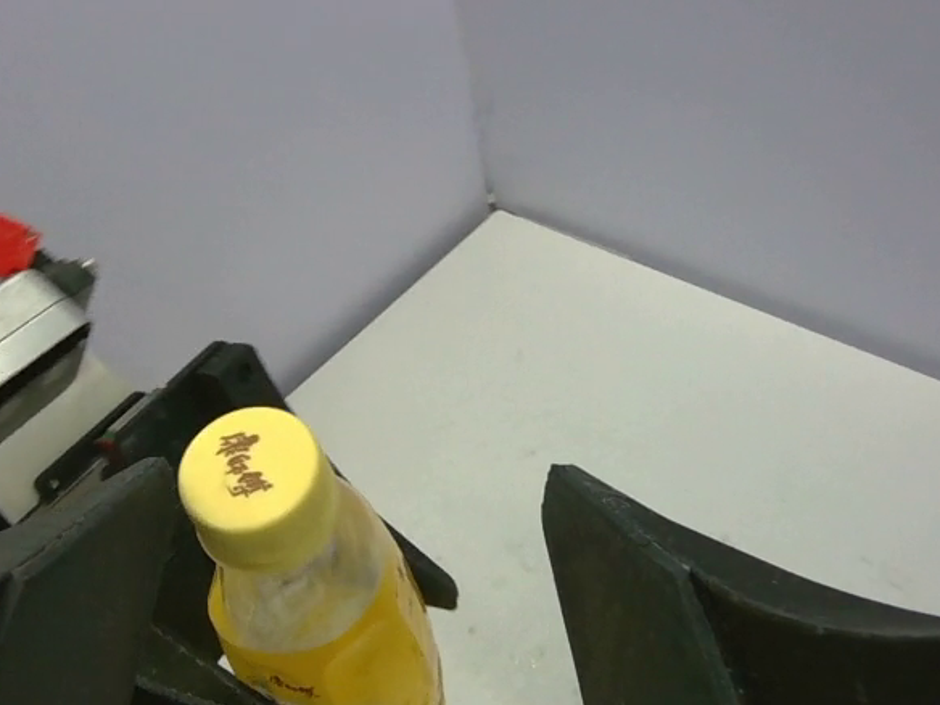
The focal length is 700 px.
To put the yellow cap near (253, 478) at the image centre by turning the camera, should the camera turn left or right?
left
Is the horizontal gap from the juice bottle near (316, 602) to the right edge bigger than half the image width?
yes
